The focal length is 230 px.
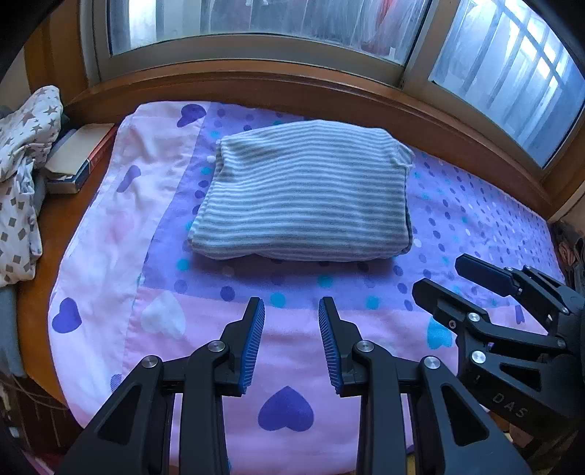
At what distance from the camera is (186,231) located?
191 millimetres

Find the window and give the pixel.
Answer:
[255, 29]

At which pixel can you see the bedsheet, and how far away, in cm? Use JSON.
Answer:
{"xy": [109, 234], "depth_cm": 18.0}

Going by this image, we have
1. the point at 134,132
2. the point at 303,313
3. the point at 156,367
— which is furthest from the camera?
the point at 134,132

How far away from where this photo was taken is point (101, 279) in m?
0.15

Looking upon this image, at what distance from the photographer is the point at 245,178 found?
0.20m

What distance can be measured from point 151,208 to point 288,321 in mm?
173

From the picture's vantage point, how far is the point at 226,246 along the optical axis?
0.17 m

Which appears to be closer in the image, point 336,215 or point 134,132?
point 336,215

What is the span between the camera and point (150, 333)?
14.2 centimetres

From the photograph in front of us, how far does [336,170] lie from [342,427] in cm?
21.4

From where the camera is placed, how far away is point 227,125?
0.26 metres

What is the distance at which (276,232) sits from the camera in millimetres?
172

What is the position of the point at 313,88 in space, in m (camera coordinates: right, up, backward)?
(0.033, 0.217, -0.258)

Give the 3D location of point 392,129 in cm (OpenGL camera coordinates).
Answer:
(16.6, 18.4, -30.1)

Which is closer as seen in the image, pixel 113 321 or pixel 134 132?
pixel 113 321

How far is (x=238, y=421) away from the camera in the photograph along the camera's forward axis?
0.12 m

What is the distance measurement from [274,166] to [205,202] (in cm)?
7.0

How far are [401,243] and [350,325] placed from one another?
120mm
